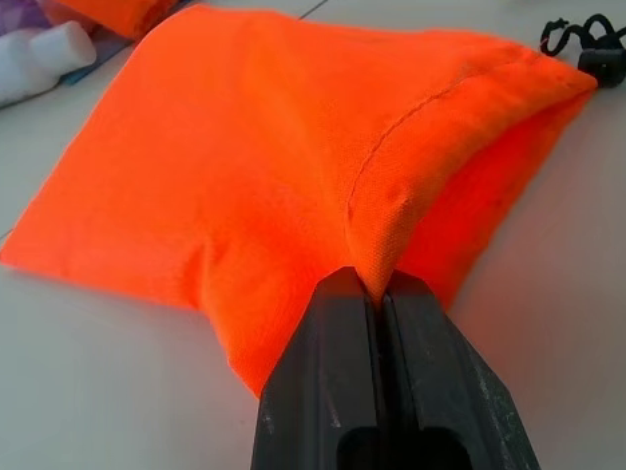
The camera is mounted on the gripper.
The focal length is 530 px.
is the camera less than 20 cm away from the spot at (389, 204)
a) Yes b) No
a

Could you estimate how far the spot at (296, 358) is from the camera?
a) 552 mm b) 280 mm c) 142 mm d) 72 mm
d

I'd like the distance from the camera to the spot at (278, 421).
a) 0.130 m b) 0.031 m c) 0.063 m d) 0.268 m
c

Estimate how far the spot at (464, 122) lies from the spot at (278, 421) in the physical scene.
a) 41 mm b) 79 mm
b

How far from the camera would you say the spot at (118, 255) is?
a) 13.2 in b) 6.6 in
b

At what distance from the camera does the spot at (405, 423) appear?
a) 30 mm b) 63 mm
b

